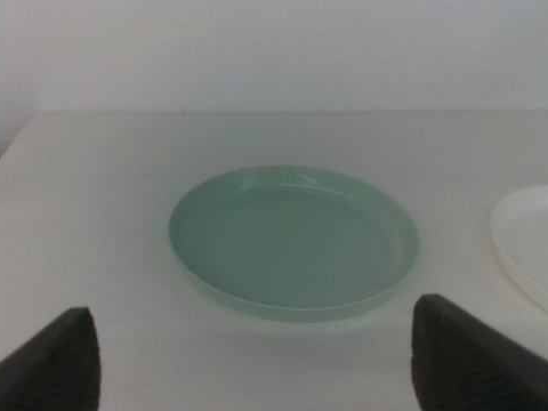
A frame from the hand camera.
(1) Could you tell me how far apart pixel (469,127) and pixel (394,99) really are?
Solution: ~0.093 m
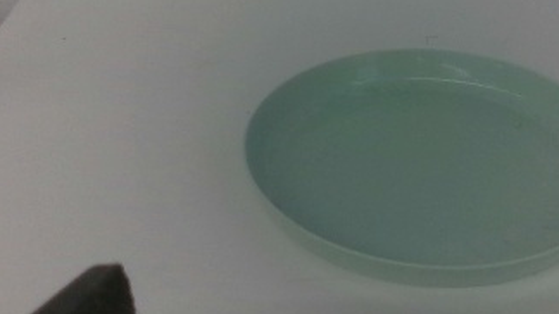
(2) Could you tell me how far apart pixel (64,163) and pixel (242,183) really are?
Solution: ~0.095 m
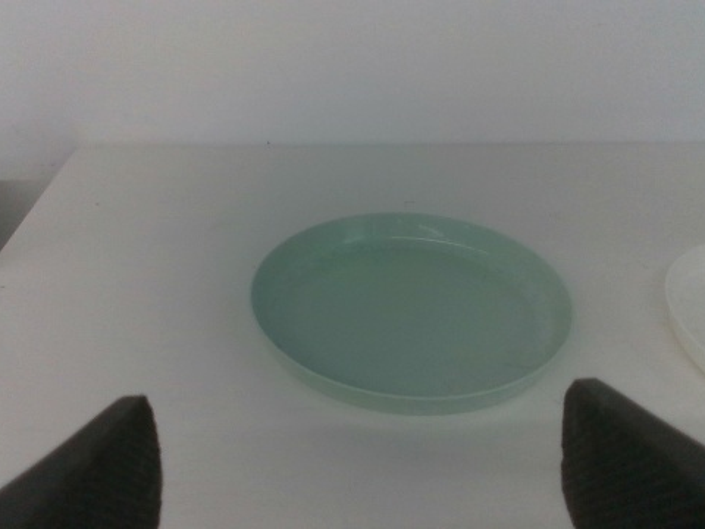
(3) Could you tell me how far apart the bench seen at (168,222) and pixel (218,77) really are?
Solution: ~0.168 m
